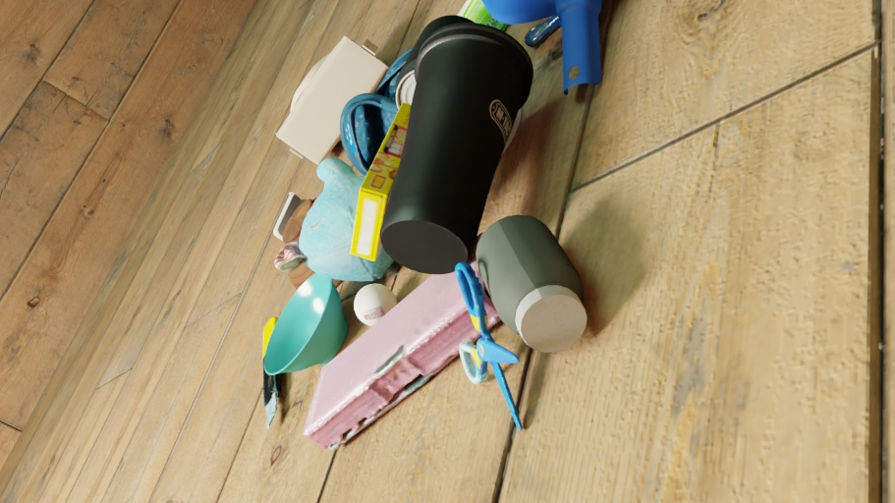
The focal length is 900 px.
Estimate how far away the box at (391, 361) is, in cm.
75.8
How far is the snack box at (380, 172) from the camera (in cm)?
81.9
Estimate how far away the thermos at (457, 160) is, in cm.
75.7
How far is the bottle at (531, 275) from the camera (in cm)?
61.5
